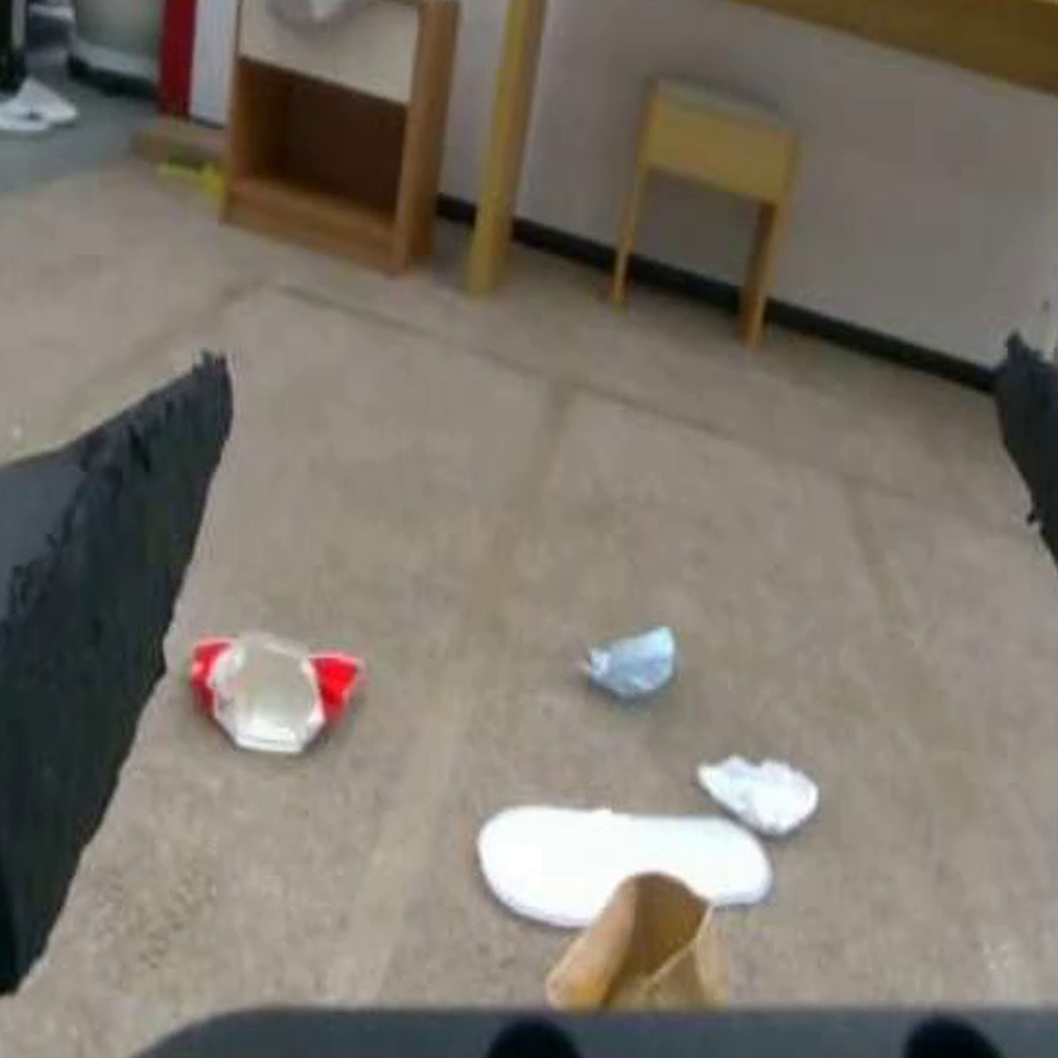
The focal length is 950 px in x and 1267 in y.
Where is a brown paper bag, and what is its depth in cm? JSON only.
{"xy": [649, 954], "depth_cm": 73.6}
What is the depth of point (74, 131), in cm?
238.4
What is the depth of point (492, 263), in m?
2.14
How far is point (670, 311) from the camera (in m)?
2.29
